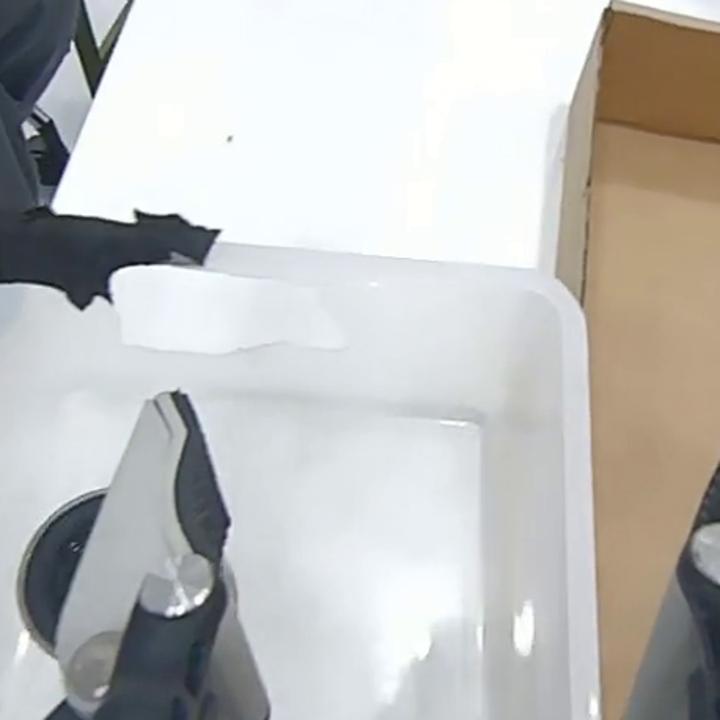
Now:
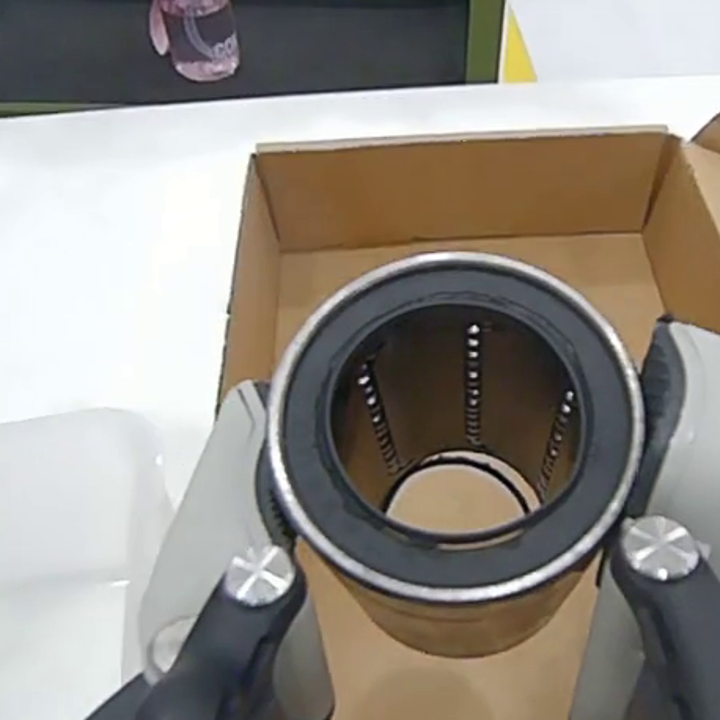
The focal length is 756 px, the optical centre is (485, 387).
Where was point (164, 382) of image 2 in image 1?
[452, 222]
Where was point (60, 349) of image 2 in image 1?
[347, 160]
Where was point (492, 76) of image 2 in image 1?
out of view
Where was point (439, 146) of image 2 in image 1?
out of view
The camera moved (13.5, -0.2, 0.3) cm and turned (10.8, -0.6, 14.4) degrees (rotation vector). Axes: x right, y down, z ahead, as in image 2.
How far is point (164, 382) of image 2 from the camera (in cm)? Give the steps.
Match in image 1: (452, 222)
Lens distortion: small
With the camera's turn undone = (452, 222) rotated by (-10.8, 0.6, -14.4) degrees = (439, 378)
Shift in x = 439 - 164 = 275 px
Pixels from centre = 439 - 485 = -46 px
Depth = (focal length * move right - pixels from centre * move ahead) / shift = (756 * 13.5 - (-46) * 0.3) / 275 = (10206 - (-13.8)) / 275 = 10219.8 / 275 = 37.2 cm
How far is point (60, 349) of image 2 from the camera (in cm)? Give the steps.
Match in image 1: (347, 160)
Lens distortion: small
With the camera's turn undone = (347, 160) rotated by (-10.8, 0.6, -14.4) degrees = (327, 346)
Shift in x = 327 - 60 = 267 px
Pixels from centre = 327 - 485 = -158 px
Depth = (focal length * move right - pixels from centre * move ahead) / shift = (756 * 13.5 - (-158) * 0.3) / 267 = (10206 - (-47.4)) / 267 = 10253.4 / 267 = 38.4 cm
